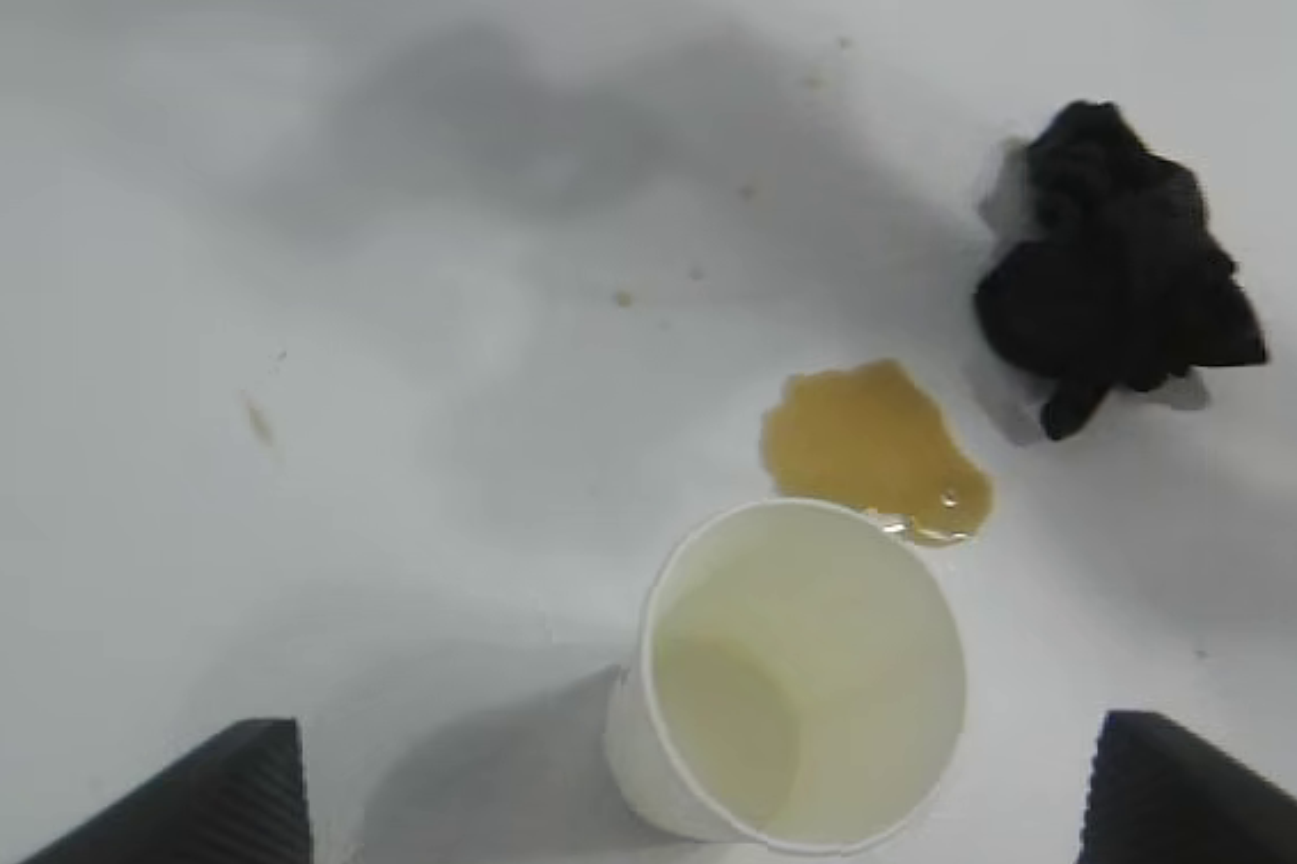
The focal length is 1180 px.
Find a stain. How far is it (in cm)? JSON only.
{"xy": [855, 436], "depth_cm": 34.5}
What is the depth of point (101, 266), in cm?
29.4
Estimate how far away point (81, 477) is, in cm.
27.3
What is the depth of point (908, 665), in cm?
24.9
